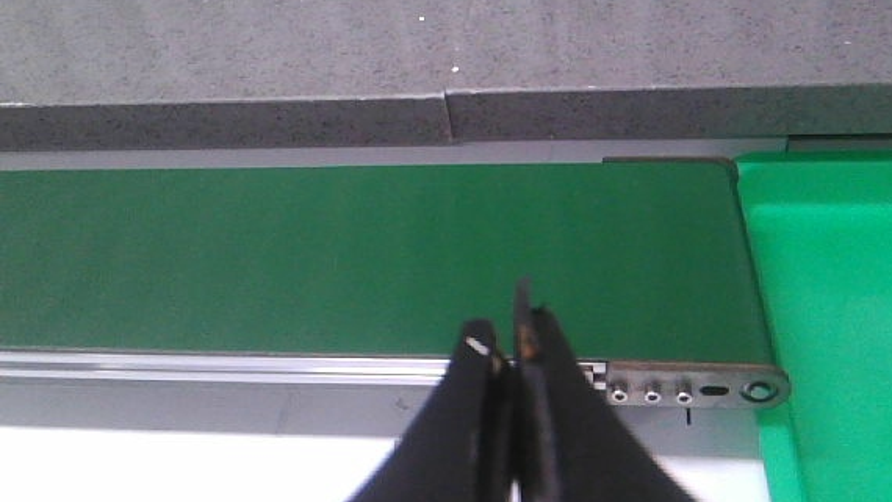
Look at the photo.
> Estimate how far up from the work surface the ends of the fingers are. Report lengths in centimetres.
I'd estimate 17.1 cm.
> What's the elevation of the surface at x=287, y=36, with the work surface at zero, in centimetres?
Its height is 0.0 cm.
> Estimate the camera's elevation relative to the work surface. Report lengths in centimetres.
The camera is at 26.7 cm.
